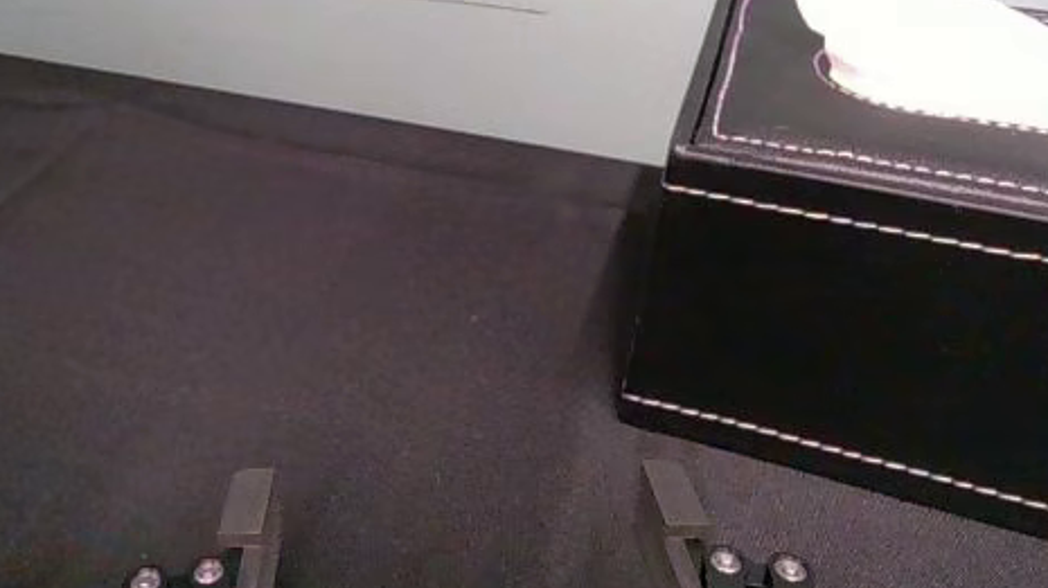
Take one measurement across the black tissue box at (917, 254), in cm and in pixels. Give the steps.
Physical span ≈ 10.0 cm
Opposite edges: (854, 482), (954, 121)
Span in the image = sqrt((954 - 854)^2 + (482 - 121)^2) = 375 px
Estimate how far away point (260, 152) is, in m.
0.395
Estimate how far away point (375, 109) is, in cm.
73.0
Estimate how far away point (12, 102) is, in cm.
43.8
